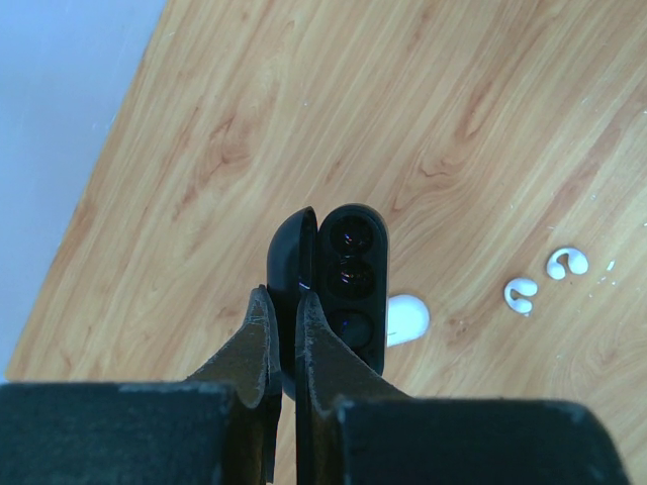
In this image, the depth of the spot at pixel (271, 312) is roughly 117 mm.
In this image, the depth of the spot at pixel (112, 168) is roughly 493 mm.
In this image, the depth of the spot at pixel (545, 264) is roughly 362 mm.
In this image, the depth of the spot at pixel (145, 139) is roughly 477 mm.
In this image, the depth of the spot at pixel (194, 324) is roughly 468 mm.
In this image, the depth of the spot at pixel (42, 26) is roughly 366 mm.
